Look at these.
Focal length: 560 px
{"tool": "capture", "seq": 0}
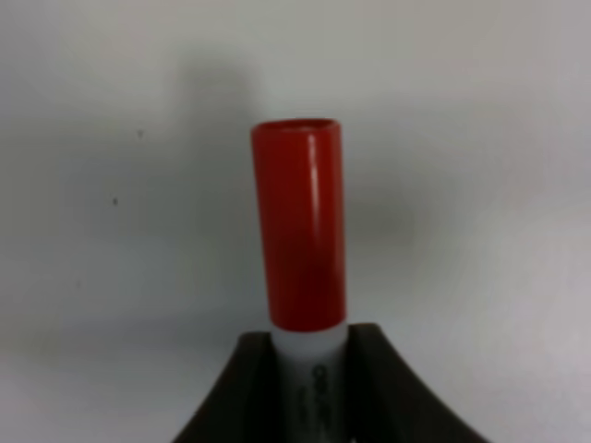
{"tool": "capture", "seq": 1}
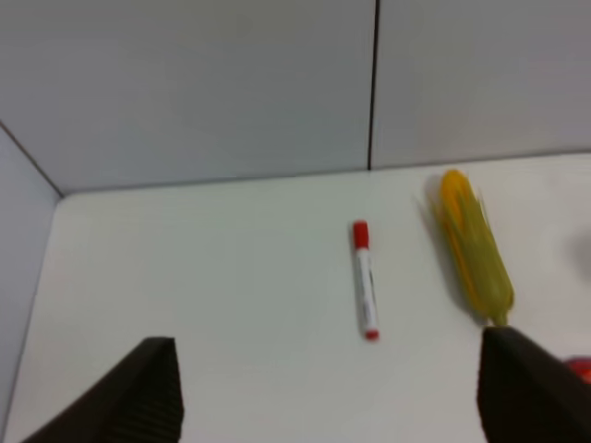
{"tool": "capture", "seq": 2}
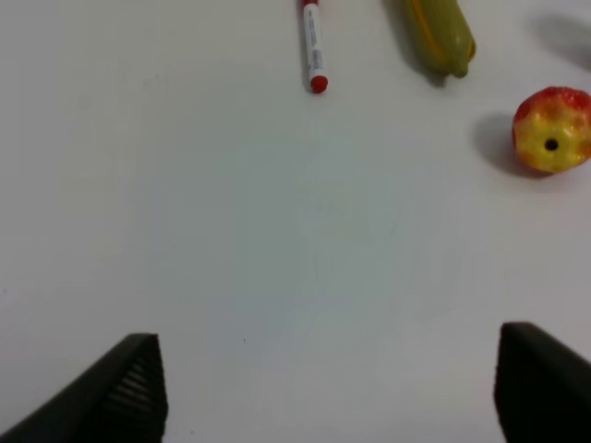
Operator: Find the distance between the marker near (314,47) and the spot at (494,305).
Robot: 30cm
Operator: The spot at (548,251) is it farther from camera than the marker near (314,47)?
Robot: no
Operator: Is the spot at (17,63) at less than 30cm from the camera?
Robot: no
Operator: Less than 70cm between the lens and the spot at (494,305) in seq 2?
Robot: yes
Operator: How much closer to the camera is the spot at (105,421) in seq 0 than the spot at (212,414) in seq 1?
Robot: 41cm
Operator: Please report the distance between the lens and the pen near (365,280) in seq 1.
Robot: 63cm
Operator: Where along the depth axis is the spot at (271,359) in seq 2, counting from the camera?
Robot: 38cm
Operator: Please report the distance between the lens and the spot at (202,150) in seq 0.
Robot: 15cm
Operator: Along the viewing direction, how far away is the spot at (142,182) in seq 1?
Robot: 72cm
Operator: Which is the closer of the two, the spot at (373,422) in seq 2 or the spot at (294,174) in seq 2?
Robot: the spot at (373,422) in seq 2
